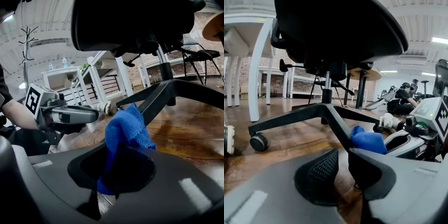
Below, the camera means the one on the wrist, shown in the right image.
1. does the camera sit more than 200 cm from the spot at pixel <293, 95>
yes
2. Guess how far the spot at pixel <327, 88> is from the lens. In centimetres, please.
35.9 cm
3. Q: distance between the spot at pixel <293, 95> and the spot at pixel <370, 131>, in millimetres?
2593 mm
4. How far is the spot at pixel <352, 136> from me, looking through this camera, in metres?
0.158 m
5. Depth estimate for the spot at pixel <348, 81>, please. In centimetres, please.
169.9 cm
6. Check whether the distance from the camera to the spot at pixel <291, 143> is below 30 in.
yes
